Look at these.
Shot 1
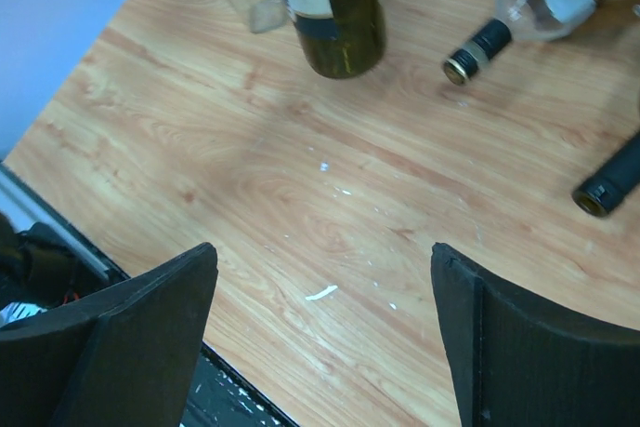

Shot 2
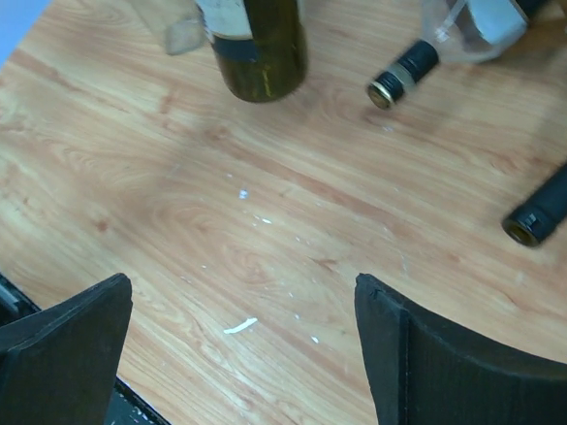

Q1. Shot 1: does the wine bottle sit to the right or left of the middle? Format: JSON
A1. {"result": "right"}

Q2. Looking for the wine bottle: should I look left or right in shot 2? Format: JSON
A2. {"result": "right"}

